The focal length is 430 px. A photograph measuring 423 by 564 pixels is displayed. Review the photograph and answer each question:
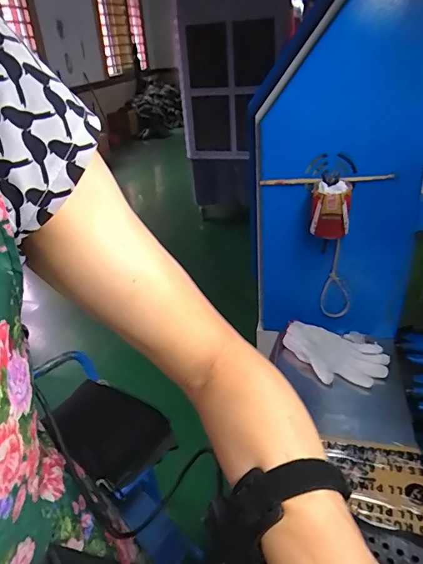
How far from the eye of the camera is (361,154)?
129.5 centimetres

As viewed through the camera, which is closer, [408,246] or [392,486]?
[392,486]

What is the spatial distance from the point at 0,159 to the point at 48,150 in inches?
0.93

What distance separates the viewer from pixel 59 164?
0.711 feet

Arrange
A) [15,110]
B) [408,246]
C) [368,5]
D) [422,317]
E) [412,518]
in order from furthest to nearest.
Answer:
[422,317] > [408,246] > [368,5] > [412,518] > [15,110]

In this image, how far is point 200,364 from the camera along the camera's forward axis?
1.036ft

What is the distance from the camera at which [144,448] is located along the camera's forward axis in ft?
2.788

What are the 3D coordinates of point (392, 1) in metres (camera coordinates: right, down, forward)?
(0.280, -0.435, 0.665)

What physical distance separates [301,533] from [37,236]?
22.3 cm

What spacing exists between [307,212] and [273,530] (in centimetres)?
62.6

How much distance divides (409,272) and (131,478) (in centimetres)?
66.0

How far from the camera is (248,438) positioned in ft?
0.942

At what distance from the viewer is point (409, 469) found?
627mm

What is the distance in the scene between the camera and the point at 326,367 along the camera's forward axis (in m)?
0.808

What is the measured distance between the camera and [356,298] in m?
0.854

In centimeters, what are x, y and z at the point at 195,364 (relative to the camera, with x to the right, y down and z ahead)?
(-1.2, 6.0, 31.2)

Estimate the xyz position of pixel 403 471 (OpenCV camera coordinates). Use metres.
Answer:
(0.280, 0.276, 0.627)

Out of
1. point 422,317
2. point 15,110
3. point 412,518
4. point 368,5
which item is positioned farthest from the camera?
point 422,317

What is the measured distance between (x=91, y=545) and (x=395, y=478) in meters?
0.465

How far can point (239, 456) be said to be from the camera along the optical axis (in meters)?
0.291

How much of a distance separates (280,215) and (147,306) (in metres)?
0.607

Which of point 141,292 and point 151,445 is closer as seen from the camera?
point 141,292
